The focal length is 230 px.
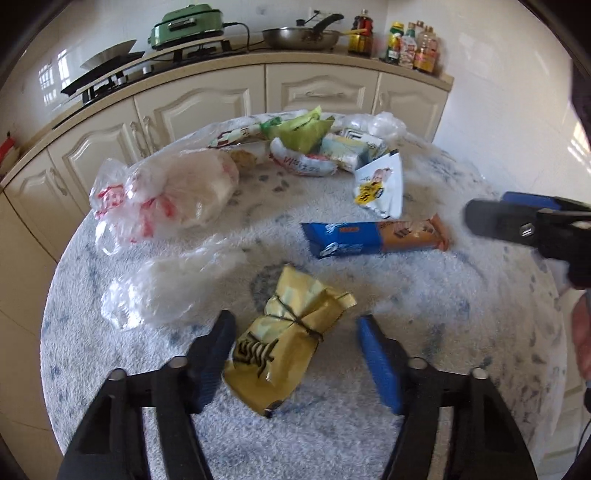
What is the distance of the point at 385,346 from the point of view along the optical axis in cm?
8.7

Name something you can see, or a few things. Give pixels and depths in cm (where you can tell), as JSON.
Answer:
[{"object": "white packet", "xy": [380, 184], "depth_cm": 17.3}, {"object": "crumpled gold wrapper", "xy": [284, 343], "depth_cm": 9.5}, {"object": "clear plastic bag", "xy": [173, 288]}, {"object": "counter", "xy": [424, 295], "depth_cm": 14.2}, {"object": "green wrapper", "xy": [303, 133], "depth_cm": 22.3}]

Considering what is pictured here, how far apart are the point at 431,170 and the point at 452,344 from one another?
0.216 meters

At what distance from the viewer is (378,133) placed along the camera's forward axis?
0.735 ft

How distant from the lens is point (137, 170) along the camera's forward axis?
0.122 m

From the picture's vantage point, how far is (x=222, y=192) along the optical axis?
157 millimetres

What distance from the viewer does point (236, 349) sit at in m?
0.102

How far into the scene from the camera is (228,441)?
8.9 cm

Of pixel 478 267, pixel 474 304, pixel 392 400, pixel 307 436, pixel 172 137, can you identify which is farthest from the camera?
pixel 172 137

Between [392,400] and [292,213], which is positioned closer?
[392,400]

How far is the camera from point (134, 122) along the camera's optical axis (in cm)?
48.8

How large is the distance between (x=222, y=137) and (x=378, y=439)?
268mm

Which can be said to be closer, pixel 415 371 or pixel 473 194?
pixel 415 371

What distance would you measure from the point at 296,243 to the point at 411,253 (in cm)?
8.8

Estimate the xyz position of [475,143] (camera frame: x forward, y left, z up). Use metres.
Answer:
(0.667, -0.756, 0.485)

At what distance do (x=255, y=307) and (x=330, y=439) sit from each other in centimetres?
8.8

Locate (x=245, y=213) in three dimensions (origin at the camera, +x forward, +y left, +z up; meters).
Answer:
(0.182, 0.040, 0.036)

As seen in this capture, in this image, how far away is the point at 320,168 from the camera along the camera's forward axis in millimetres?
199
